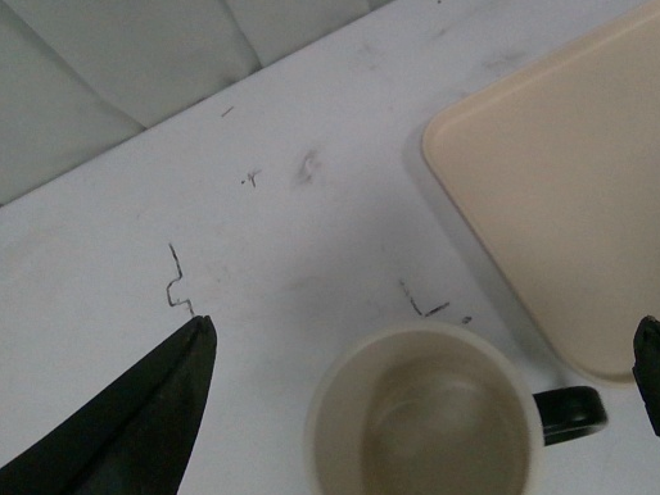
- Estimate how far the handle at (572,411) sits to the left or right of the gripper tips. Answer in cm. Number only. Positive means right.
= +7.4
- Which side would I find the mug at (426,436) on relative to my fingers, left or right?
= right
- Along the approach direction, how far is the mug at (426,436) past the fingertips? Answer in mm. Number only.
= 102
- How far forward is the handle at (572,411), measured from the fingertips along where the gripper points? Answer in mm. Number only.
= 61
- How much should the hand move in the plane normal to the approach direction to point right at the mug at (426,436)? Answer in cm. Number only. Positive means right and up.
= +2.4, -17.5
